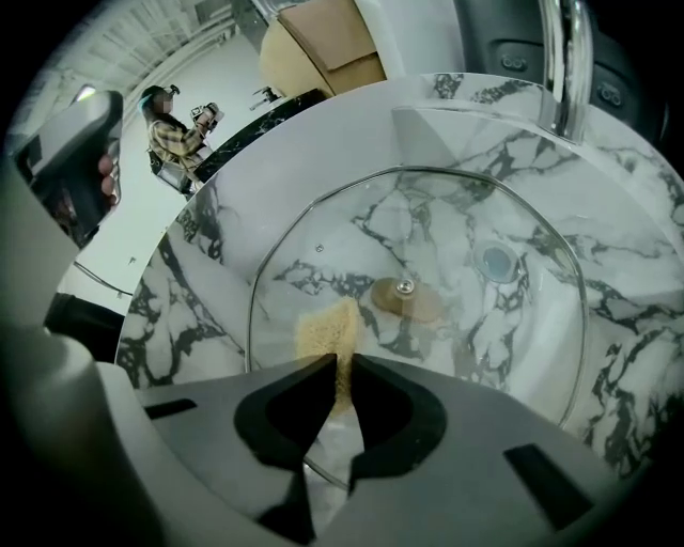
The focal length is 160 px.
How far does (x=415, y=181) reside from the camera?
0.23 m

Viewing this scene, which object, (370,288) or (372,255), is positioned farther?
(372,255)

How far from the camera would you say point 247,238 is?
186 millimetres

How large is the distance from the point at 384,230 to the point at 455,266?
107 millimetres

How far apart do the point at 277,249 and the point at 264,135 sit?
127 millimetres

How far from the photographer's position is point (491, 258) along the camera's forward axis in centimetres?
14.9

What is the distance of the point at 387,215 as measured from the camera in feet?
0.77

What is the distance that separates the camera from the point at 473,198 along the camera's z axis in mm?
163

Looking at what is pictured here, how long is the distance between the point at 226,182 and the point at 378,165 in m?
0.20

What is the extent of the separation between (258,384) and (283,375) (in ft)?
0.05

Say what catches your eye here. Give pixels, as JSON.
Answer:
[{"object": "person", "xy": [170, 124]}, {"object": "drain", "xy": [498, 261]}, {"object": "glass lid", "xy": [459, 246]}, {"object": "yellow sponge", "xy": [324, 332]}]

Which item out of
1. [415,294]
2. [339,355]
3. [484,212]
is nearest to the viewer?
[339,355]

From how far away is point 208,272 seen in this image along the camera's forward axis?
0.510ft

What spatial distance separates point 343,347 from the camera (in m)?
0.11

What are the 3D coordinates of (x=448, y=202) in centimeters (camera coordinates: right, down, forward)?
(15.6, -11.0, 20.7)

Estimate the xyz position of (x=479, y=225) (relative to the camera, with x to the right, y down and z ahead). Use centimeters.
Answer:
(17.9, -6.6, 17.3)

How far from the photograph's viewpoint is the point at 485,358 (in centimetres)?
10.8

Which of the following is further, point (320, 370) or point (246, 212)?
point (246, 212)
